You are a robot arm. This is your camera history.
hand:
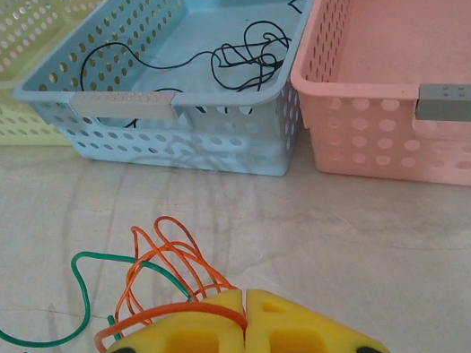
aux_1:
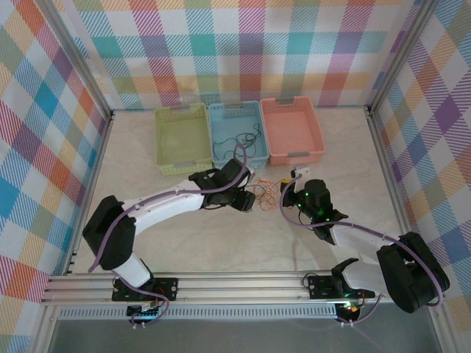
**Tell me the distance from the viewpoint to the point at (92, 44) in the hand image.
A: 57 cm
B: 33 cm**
B

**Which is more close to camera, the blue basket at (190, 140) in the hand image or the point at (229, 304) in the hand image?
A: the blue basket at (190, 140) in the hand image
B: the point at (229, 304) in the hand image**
B

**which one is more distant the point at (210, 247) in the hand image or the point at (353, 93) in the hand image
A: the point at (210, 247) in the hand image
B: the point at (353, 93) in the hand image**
A

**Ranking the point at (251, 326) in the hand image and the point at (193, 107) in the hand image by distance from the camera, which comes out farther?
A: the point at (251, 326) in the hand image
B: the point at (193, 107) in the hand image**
B

